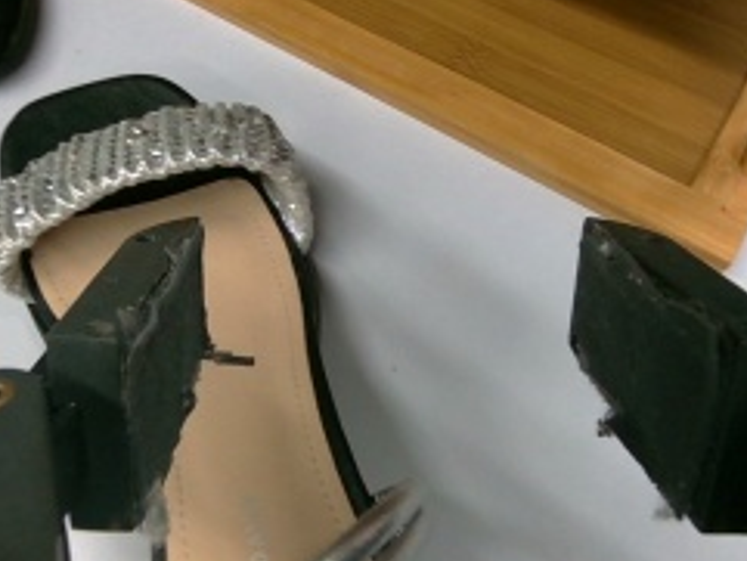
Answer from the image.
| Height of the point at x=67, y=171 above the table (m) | 0.05 |
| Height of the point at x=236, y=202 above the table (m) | 0.02 |
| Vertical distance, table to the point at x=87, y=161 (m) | 0.05 |
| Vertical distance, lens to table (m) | 0.20 |
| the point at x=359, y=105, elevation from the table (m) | 0.00 |
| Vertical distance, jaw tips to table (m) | 0.10 |
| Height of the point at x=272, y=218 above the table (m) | 0.02 |
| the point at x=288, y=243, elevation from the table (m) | 0.02 |
